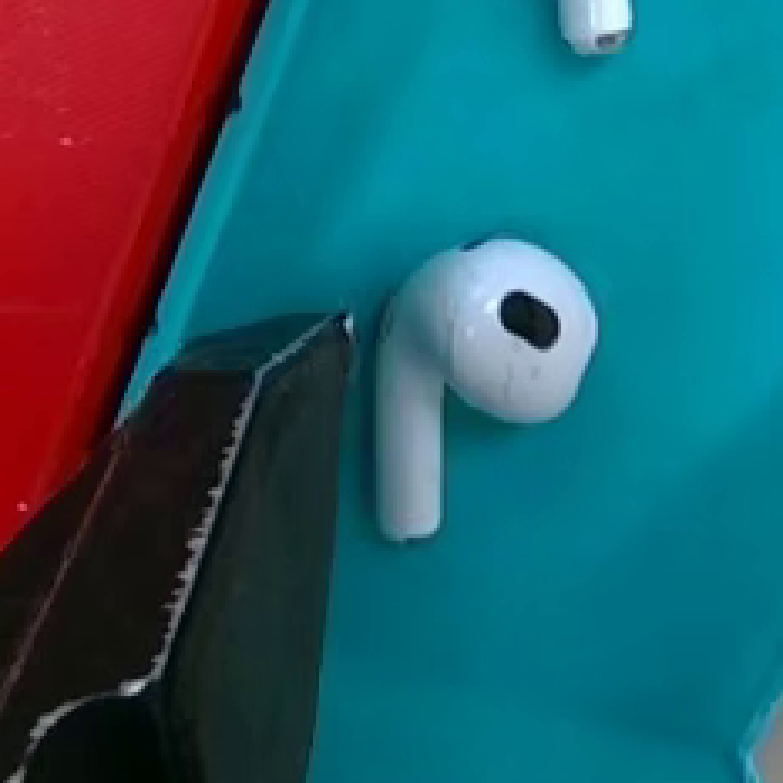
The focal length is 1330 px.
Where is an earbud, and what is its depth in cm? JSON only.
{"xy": [492, 324], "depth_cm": 10.5}
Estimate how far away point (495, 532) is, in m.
0.118
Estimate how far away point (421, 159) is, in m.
0.108
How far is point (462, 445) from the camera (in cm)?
11.6
